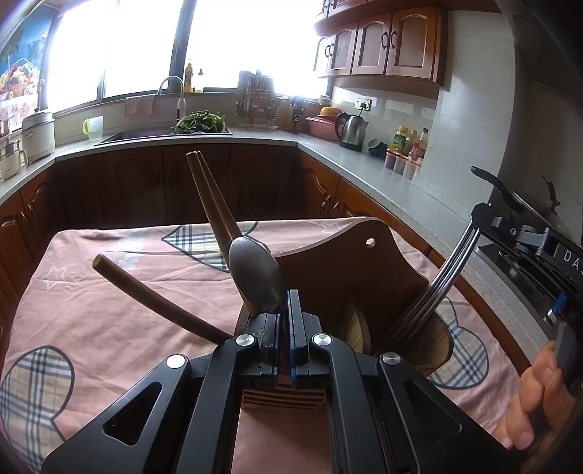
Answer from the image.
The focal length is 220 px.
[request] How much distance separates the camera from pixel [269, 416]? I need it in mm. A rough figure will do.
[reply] 168
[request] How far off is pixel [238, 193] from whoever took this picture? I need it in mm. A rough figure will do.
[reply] 1211
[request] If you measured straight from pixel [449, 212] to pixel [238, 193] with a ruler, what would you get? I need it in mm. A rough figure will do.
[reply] 1023
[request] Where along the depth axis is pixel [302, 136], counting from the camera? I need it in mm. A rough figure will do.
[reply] 1339
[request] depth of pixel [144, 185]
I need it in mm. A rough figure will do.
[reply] 1006
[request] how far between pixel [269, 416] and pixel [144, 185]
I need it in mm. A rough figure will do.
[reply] 1184
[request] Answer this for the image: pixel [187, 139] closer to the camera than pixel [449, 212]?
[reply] No.
